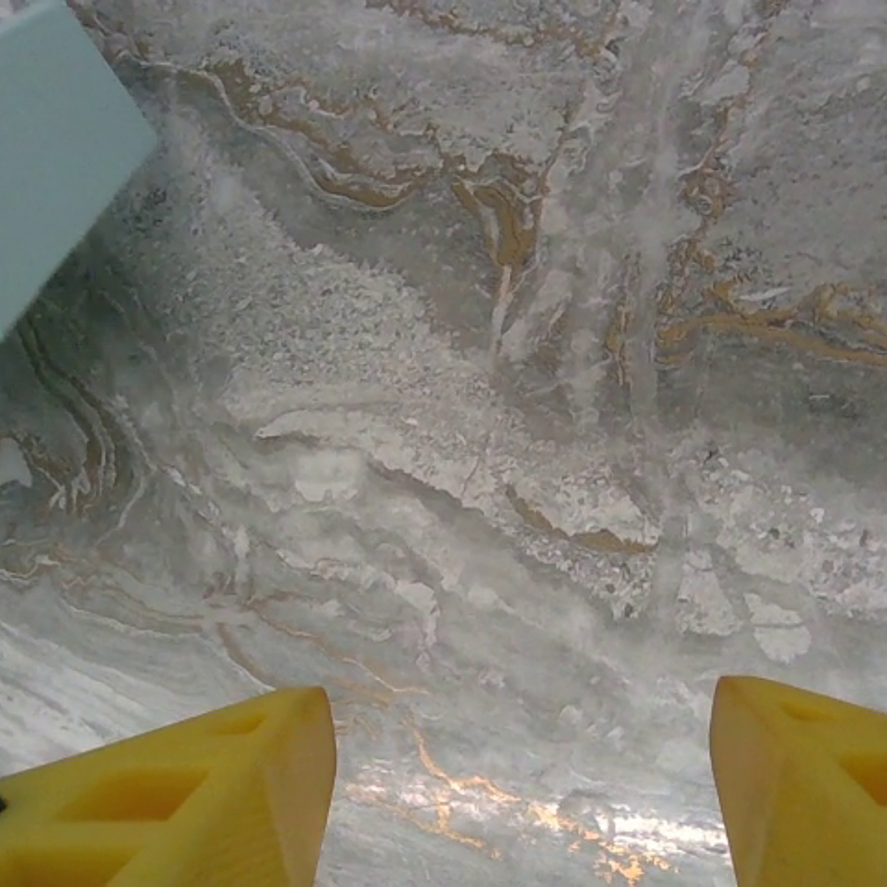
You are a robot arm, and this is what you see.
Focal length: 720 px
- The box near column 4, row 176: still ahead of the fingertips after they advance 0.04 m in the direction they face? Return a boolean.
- True
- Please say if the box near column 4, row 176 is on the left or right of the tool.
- Left.
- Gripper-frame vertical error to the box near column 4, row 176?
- Up 0.058 m.
